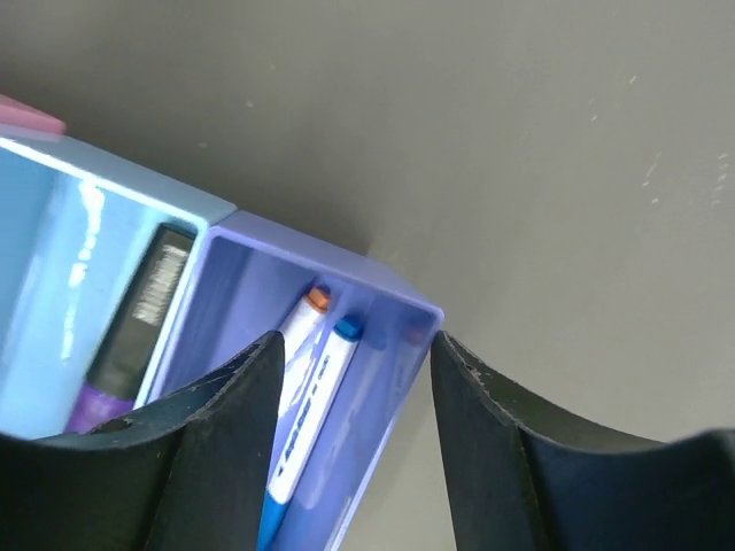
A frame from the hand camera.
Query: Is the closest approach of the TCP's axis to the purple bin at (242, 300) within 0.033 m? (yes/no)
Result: no
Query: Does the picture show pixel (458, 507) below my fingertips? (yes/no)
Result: Yes.
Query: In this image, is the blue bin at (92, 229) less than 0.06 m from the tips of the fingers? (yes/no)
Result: no
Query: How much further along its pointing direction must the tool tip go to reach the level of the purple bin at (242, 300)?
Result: 0.051 m in the pointing direction.
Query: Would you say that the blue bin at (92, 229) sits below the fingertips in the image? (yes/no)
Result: No.
